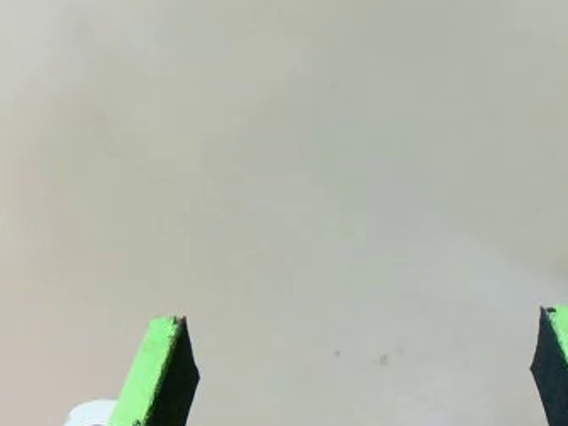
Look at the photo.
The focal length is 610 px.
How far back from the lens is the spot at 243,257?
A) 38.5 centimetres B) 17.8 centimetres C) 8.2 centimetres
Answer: A)
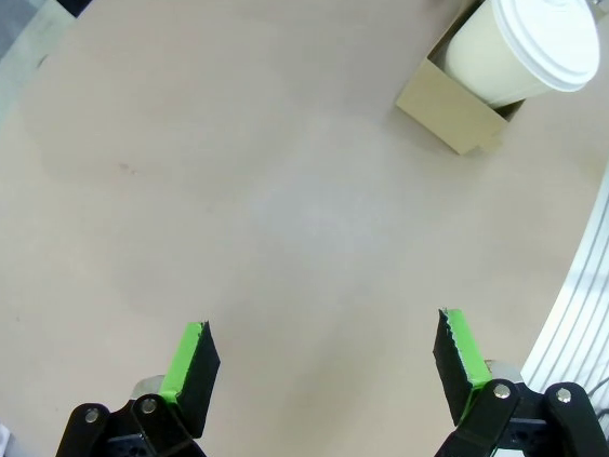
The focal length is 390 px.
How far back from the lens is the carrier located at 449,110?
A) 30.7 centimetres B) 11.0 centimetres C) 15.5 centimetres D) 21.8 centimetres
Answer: A)
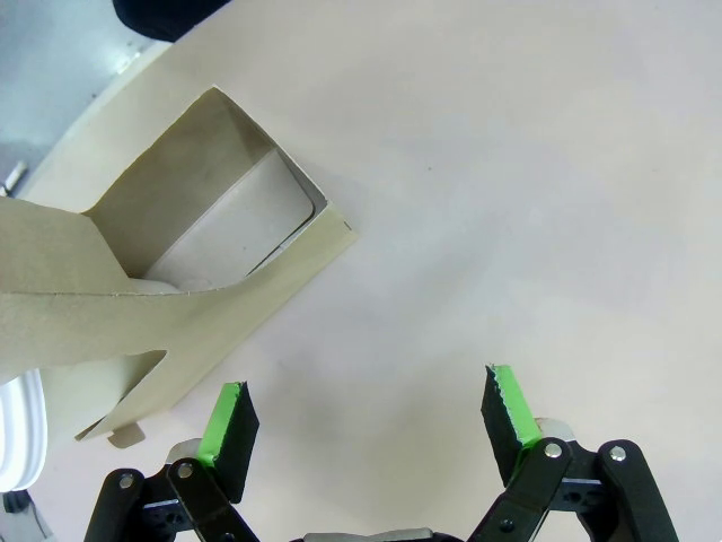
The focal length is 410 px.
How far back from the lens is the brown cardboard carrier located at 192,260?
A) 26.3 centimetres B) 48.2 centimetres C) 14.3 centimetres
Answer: A)
